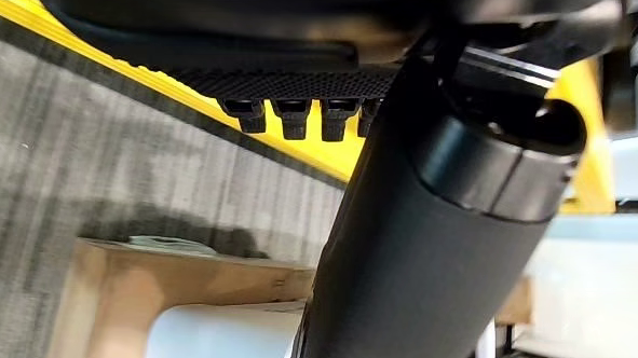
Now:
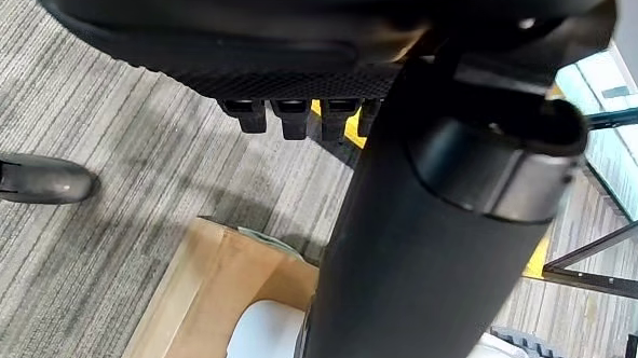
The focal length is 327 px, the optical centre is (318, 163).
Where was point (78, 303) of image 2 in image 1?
out of view
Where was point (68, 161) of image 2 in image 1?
out of view
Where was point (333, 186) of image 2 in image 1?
[232, 170]
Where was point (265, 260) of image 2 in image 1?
[161, 267]
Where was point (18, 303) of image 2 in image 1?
out of view
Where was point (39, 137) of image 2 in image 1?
out of view
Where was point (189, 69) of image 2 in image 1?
on the gripper
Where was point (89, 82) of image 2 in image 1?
out of view
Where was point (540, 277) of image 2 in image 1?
hidden
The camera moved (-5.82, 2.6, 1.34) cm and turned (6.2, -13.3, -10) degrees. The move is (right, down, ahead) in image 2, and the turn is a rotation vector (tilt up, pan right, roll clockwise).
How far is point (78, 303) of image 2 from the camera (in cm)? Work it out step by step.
Same point in image 1: out of view, so can't triangulate
Depth by eye ≈ 48.3 cm
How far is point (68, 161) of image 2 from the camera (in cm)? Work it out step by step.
Same point in image 1: out of view, so can't triangulate
Depth by eye ≈ 48.9 cm
